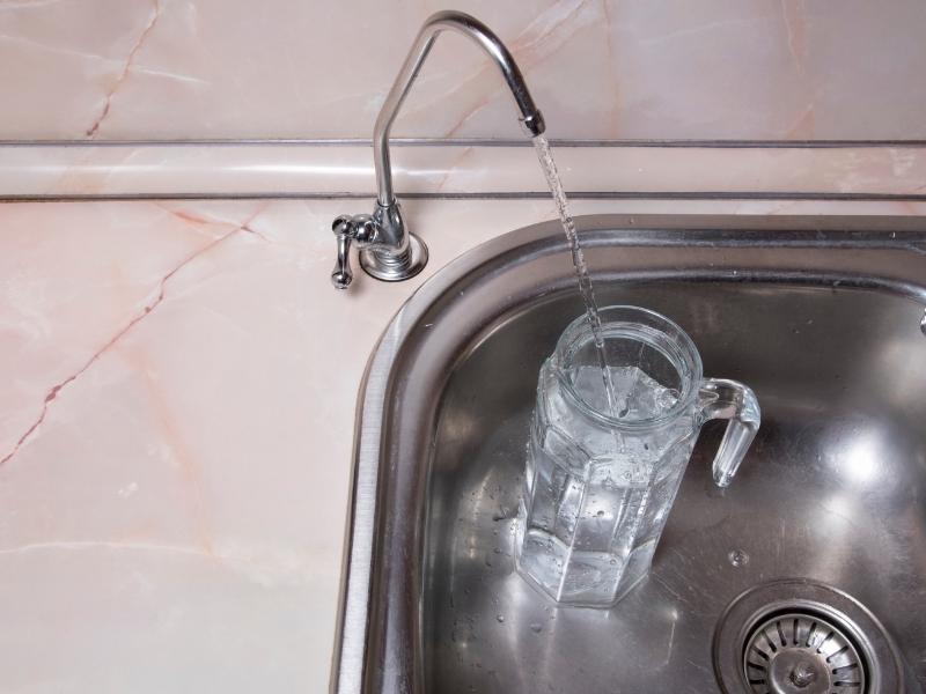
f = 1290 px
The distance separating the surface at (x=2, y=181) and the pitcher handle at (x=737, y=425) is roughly 52.4 cm.
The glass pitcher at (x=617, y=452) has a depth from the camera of 76.4 cm.
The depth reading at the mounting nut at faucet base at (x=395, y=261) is 85.3 cm.
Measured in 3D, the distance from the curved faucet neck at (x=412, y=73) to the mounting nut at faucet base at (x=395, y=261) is 15.4 cm.
